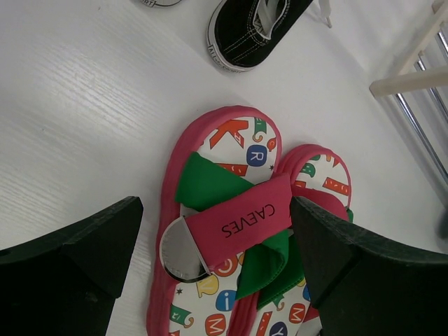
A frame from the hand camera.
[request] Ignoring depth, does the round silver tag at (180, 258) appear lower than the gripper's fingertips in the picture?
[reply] Yes
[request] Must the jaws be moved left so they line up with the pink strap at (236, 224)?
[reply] No
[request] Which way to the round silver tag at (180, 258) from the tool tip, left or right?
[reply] Left
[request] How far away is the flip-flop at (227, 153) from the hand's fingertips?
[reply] About 10.8 cm
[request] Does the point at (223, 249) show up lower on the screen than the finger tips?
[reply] Yes
